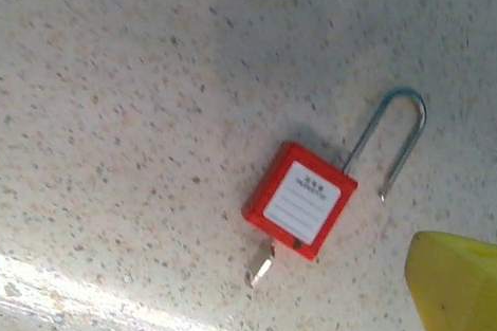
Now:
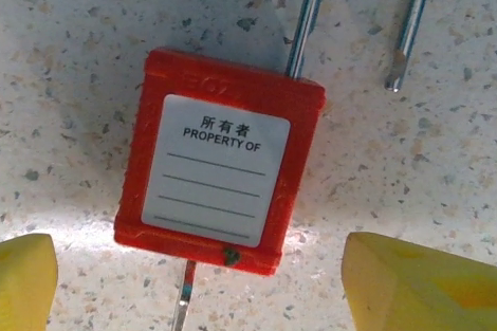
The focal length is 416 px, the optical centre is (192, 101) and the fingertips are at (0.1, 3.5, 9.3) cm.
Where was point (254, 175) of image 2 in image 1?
[319, 210]
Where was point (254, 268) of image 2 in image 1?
[306, 255]
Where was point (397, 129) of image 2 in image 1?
[377, 218]
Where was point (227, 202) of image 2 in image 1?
[304, 218]
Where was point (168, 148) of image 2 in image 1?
[287, 184]
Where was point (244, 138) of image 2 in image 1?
[320, 191]
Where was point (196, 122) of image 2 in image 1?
[302, 177]
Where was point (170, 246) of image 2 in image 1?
[271, 230]
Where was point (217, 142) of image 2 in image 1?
[308, 189]
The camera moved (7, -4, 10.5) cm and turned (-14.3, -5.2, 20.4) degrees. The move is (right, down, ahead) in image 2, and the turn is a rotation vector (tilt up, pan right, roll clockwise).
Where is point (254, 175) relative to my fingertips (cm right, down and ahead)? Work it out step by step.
Match in image 1: (319, 210)
Lens distortion: small
Corrected for the turn = (319, 210) rotated by (14.3, 5.2, -20.4) degrees = (370, 50)
Disparity in y = 50 - 175 = -125 px
Pixels from centre = 50 - 101 = -51 px
Depth = (focal length * move down - pixels from centre * move ahead) / disparity = (416 * (-4) - (-51) * 10.5) / (-125) = (-1664 - (-535.5)) / (-125) = -1128.5 / (-125) = 9.0 cm
Right of the camera = (x - centre x) * depth / focal length = (254 - 192) * 9.0 / 416 = 1.3 cm
Down from the camera = (y - centre y) * depth / focal length = (175 - 101) * 9.0 / 416 = 1.6 cm
Offset = (right, down, depth) - fingertips = (1.3, 1.6, 9.0) - (0.1, 3.5, 9.3) = (1.2, -1.9, -0.3) cm
Between the fingers? no
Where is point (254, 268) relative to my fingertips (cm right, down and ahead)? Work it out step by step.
Match in image 1: (306, 255)
Lens distortion: small
Corrected for the turn = (306, 255) rotated by (14.3, 5.2, -20.4) degrees = (369, 96)
Disparity in y = 96 - 268 = -172 px
Pixels from centre = 96 - 101 = -5 px
Depth = (focal length * move down - pixels from centre * move ahead) / disparity = (416 * (-4) - (-5) * 10.5) / (-172) = (-1664 - (-52.5)) / (-172) = -1611.5 / (-172) = 9.4 cm
Right of the camera = (x - centre x) * depth / focal length = (254 - 192) * 9.4 / 416 = 1.4 cm
Down from the camera = (y - centre y) * depth / focal length = (268 - 101) * 9.4 / 416 = 3.8 cm
Offset = (right, down, depth) - fingertips = (1.4, 3.8, 9.4) - (0.1, 3.5, 9.3) = (1.3, 0.3, 0.1) cm
Between the fingers? yes
